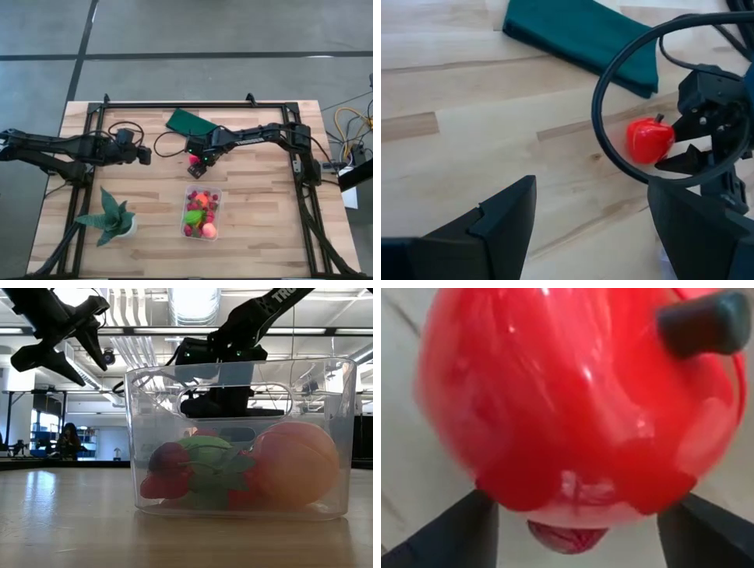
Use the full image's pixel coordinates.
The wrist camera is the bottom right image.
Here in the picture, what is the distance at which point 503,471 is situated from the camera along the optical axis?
6.6cm

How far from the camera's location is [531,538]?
12.2 cm

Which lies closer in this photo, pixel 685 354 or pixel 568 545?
pixel 685 354

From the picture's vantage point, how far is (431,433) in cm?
11.8

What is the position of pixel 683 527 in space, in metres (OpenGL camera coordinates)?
(0.024, -0.021, -0.094)

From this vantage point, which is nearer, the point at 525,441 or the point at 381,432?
the point at 525,441

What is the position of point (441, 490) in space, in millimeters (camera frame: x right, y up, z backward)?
(-35, -17, -122)

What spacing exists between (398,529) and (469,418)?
76mm

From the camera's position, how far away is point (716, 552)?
0.080 meters

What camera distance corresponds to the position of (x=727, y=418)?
70 millimetres

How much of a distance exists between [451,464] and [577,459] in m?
0.067

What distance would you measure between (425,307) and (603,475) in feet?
0.245

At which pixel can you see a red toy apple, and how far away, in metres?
(581, 363), 0.058 metres

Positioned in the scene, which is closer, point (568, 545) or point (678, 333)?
point (678, 333)

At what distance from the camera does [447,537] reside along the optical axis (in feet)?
0.244

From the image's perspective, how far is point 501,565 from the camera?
12.4cm

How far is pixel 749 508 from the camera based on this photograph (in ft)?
0.373

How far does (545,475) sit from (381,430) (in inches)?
2.93
